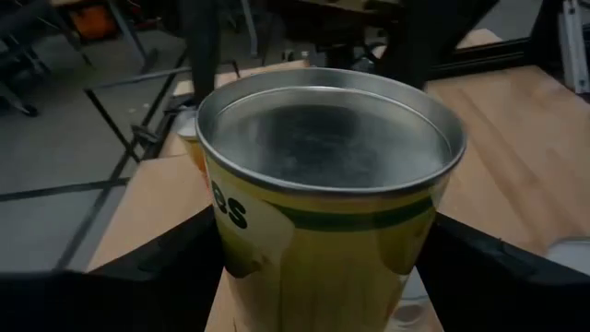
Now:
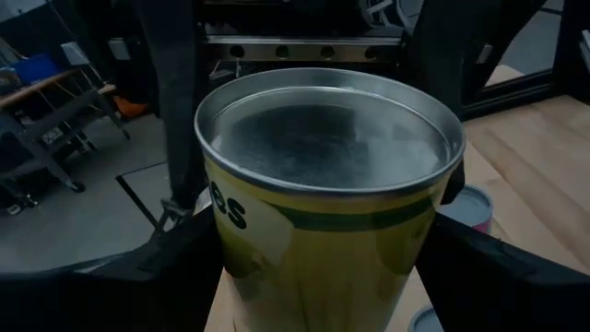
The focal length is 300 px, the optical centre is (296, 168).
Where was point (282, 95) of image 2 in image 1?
moved
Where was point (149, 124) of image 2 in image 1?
[114, 51]
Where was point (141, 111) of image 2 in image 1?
[104, 34]
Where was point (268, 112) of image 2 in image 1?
moved
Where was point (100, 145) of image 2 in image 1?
[55, 67]
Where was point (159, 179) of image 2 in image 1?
[125, 112]
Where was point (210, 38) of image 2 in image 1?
out of view
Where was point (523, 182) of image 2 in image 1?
[483, 140]
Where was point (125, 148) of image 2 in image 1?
[86, 74]
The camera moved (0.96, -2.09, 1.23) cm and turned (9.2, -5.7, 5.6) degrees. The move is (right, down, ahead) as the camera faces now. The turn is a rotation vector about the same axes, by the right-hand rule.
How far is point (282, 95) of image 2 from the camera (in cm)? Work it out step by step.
Match in image 1: it moved, so can't triangulate
Estimated depth ≈ 10.2 cm
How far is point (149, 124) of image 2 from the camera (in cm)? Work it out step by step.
Match in image 1: (114, 51)
Lens distortion: small
Corrected for the turn = (114, 51) rotated by (-9.2, 5.7, -5.6) degrees = (152, 123)
Parallax in x = 152 − 149 = 3 px, too small to triangulate
Estimated depth ≈ 395.9 cm
